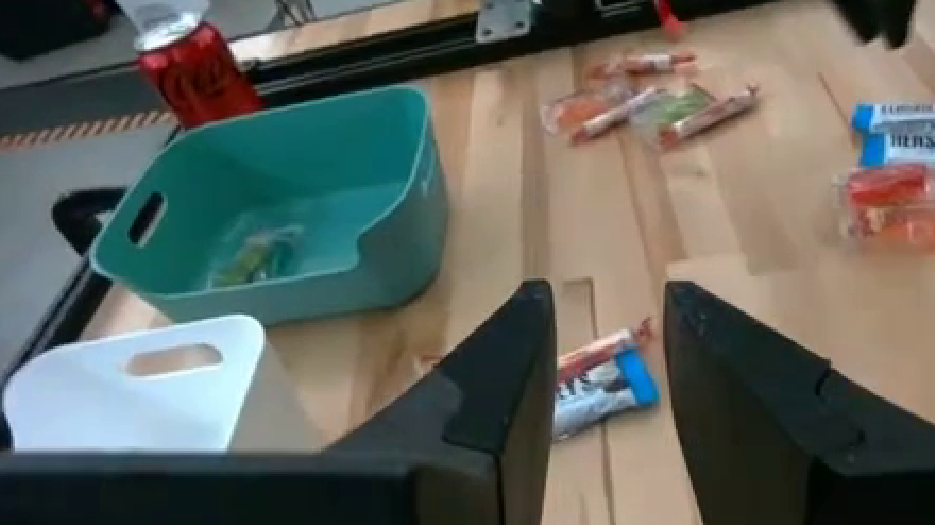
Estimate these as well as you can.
**Question:** how far r the fingers from the teal bin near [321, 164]
In m, please. Tell me briefly.
**Answer:** Roughly 0.436 m.

